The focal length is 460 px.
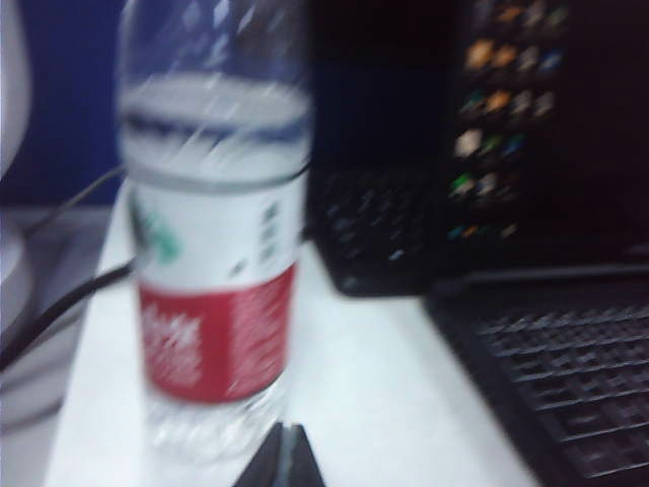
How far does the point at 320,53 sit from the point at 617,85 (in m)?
0.216

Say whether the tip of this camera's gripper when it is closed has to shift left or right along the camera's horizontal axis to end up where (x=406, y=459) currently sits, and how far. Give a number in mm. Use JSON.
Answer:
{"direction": "right", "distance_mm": 39}

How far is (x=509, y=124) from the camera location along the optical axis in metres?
0.289

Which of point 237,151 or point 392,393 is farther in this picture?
point 392,393

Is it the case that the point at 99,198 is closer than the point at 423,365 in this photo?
No

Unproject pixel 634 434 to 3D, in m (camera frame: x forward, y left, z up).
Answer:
(0.212, -0.139, -0.088)

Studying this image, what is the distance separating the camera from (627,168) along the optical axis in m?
0.321

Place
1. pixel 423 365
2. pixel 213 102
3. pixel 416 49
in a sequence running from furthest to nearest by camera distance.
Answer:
1. pixel 416 49
2. pixel 423 365
3. pixel 213 102

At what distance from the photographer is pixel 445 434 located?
0.671 feet

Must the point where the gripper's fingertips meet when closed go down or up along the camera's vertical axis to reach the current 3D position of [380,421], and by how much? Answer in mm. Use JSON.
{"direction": "down", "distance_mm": 41}

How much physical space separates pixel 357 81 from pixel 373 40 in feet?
0.234

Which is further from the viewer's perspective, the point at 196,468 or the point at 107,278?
the point at 107,278

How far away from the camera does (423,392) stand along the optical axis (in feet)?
0.741

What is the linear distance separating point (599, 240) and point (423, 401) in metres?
0.201

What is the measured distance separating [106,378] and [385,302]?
0.159 metres

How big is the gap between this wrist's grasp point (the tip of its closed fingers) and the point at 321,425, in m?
0.112

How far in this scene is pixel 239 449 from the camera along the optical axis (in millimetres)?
181

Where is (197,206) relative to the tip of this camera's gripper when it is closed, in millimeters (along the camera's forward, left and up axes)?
(39, 30, 49)

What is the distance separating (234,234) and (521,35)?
23.0 cm

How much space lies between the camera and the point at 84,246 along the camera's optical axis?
37.7 centimetres

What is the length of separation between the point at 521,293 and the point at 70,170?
1.304 ft

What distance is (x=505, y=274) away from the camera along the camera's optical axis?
0.316 meters

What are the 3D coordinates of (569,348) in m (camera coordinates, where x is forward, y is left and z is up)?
(0.260, -0.133, -0.058)

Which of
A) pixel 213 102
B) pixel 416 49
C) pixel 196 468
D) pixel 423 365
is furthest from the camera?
pixel 416 49

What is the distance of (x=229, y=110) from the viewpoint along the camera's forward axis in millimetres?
130

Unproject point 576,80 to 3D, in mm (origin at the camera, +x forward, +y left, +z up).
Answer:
(293, -154, 104)

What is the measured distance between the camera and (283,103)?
14.0 centimetres
